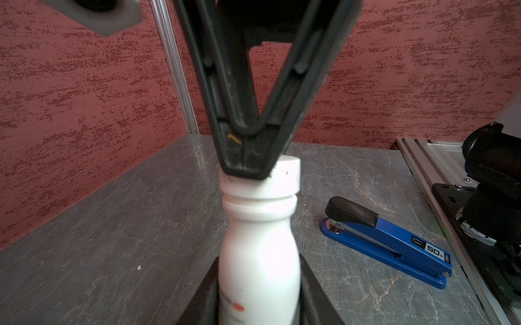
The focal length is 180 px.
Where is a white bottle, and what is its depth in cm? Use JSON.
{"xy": [259, 262], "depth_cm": 6.3}
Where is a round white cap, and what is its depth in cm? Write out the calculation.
Location: (281, 184)
Edges: (219, 186), (300, 173)
Size in the image = √((300 - 219)² + (186 - 173)²) = 82 px
True size ≈ 3.0 cm
Distance = focal length × true size / size in the image = 180 × 3.0 / 82 = 6.6 cm
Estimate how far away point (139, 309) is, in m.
0.232
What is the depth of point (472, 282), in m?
0.223
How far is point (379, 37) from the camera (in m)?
0.446
